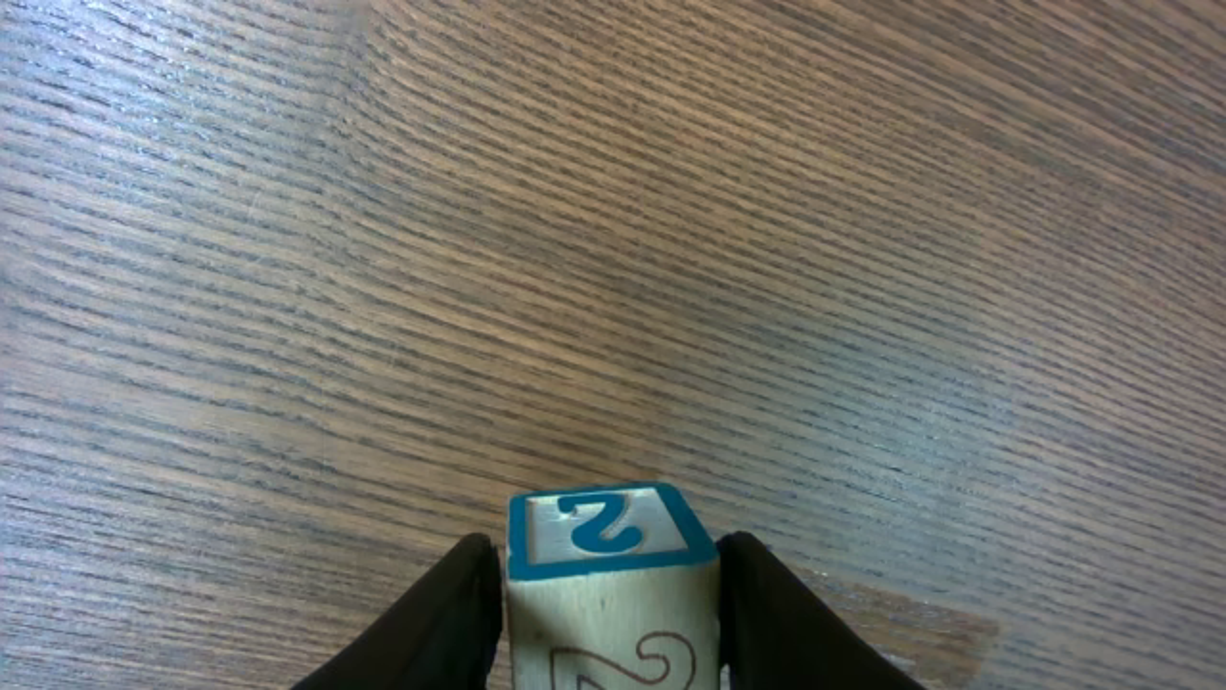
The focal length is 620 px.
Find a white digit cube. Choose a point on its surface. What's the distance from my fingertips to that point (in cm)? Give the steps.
Where the fingertips would meet: at (609, 567), depth ≈ 9.5 cm
White digit cube: at (610, 549), depth ≈ 8.4 cm
Forward = object depth − fingertip depth = 8.4 − 9.5 = -1.1 cm
Right of the fingertips ≈ 0.0 cm
Down from the fingertips ≈ -0.6 cm
Straight-line distance = √(forward² + right² + down²) = √((-1.1)² + 0.0² + (-0.6)²) = 1.3 cm
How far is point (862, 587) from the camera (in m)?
0.126
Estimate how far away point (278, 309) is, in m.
0.099
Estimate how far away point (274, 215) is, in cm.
9.7
